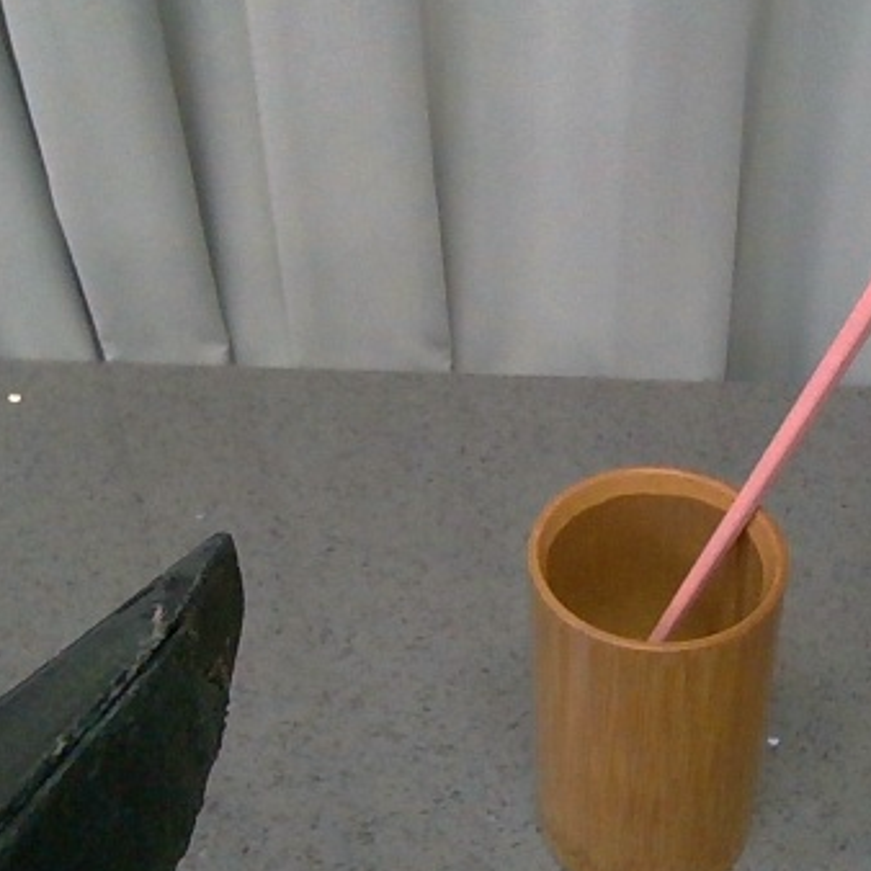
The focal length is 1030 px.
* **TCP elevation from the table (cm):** 27.8
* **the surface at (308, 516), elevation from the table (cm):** 0.0
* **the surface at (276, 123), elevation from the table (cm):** 16.2
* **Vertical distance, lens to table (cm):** 35.0
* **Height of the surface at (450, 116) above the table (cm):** 15.5
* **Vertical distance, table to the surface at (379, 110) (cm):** 16.8
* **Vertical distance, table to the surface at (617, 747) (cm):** 8.4
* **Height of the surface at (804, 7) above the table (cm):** 21.4
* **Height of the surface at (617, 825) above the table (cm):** 4.6
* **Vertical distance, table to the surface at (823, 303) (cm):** 4.0
